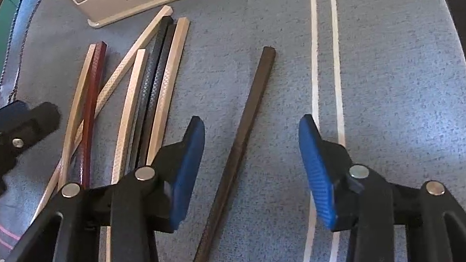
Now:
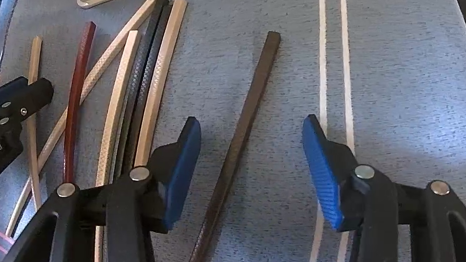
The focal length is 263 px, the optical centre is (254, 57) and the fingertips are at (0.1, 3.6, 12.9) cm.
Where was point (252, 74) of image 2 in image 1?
[249, 87]
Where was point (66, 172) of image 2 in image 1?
[83, 180]
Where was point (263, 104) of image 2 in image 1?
[260, 115]
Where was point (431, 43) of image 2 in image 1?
[420, 51]
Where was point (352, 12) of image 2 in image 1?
[343, 24]
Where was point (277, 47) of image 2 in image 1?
[272, 62]
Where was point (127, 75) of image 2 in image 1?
[137, 90]
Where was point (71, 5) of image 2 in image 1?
[81, 25]
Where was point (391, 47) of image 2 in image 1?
[382, 56]
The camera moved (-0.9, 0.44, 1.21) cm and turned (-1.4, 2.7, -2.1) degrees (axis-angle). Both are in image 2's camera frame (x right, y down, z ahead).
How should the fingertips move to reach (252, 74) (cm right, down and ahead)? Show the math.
Same point in image 1: (249, 87)
Lens distortion: small
With the camera's turn undone = (249, 87) rotated by (1.4, -2.7, 2.1) degrees = (236, 80)
Parallax in x = 236 − 252 = -16 px
Pixels from centre = 236 − 254 = -18 px
Depth = (focal length × move right − pixels from centre × move ahead) / parallax = (263 × (-0.9) − (-18) × 1.21) / (-16) = (-236.7 − (-21.78)) / (-16) = -214.92 / (-16) = 13.4 cm
Right of the camera = (x − centre x) × depth / focal length = (252 − 254) × 13.4 / 263 = -0.1 cm
Down from the camera = (y − centre y) × depth / focal length = (74 − 57) × 13.4 / 263 = 0.9 cm
Offset = (right, down, depth) − fingertips = (-0.1, 0.9, 13.4) − (0.1, 3.6, 12.9) = (-0.2, -2.7, 0.5) cm
Between the fingers? no
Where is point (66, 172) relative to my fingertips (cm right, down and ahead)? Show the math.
Same point in image 1: (83, 180)
Lens distortion: too large to triangulate
Estimated depth ≈ 11.6 cm
Right of the camera ≈ -11.2 cm
Down from the camera ≈ 6.9 cm
Offset = (right, down, depth) − fingertips = (-11.2, 6.9, 11.6) − (0.1, 3.6, 12.9) = (-11.3, 3.3, -1.3) cm
Between the fingers? no
